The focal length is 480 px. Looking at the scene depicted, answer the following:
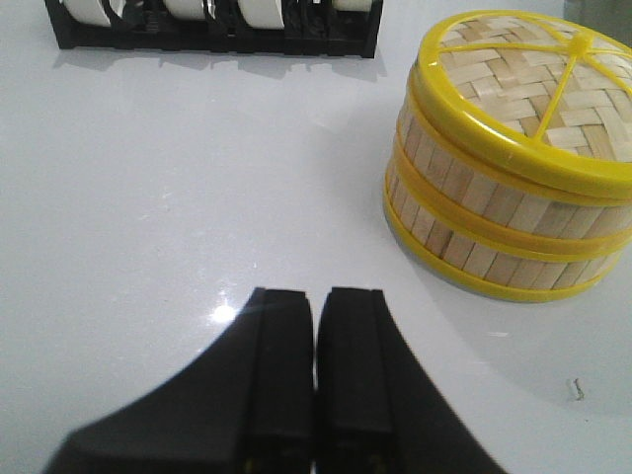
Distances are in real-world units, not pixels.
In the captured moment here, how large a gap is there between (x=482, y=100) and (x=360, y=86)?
0.291 meters

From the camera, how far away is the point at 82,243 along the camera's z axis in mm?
404

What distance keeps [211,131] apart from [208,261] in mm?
176

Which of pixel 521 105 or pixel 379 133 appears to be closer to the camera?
pixel 521 105

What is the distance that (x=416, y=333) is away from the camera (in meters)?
0.372

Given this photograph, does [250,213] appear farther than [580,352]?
Yes

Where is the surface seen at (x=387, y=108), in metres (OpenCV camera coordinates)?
(0.085, -0.128, 0.581)

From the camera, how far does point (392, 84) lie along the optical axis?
24.27 inches

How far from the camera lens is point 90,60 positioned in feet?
1.949

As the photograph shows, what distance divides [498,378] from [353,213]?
18.5cm

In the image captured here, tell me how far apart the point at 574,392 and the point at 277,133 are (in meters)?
0.361

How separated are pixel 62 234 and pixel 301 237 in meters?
0.200

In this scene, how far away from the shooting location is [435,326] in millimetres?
378

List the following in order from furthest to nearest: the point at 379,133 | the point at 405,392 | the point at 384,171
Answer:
1. the point at 379,133
2. the point at 384,171
3. the point at 405,392

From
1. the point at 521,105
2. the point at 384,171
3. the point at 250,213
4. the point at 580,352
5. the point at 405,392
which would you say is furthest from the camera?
the point at 384,171

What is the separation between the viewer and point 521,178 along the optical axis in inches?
12.48

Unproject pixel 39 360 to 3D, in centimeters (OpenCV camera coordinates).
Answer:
(-18.8, 9.9, 33.2)

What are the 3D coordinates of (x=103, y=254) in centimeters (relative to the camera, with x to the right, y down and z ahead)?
(-17.5, 3.2, 39.8)

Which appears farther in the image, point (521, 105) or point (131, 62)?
point (131, 62)

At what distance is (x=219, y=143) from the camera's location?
509 mm

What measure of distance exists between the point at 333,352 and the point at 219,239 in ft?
1.119

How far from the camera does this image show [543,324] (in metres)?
0.387

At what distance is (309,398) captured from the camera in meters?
0.079
